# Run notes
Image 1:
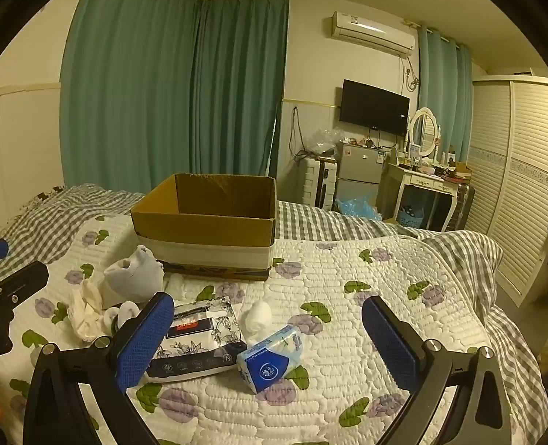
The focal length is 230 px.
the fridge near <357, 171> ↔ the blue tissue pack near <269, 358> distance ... 71in
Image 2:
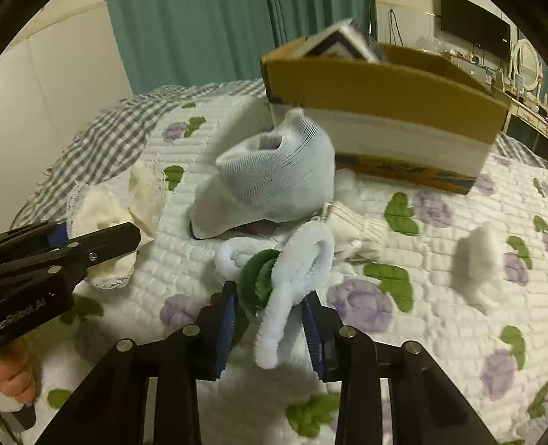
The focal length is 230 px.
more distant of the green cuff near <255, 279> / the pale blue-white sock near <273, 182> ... The pale blue-white sock
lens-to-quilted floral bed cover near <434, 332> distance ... 4in
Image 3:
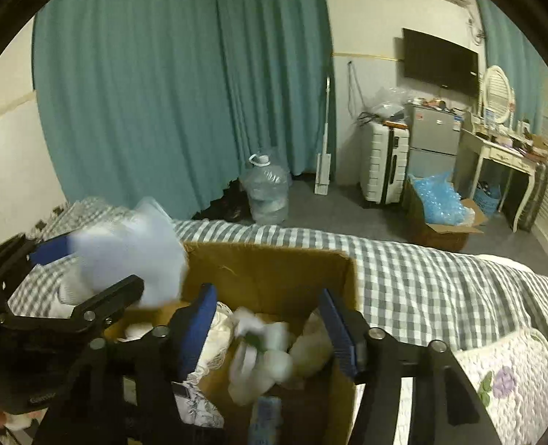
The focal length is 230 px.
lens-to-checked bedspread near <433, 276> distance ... 10in
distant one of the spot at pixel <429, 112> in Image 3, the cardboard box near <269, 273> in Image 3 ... The spot at pixel <429, 112> in Image 3
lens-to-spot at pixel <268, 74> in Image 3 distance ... 61in
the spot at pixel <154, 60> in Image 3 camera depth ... 34in
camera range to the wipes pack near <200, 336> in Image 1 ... 7in
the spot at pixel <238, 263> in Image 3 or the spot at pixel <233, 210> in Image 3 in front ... The spot at pixel <238, 263> in Image 3
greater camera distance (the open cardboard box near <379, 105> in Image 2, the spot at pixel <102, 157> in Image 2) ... The spot at pixel <102, 157> in Image 2
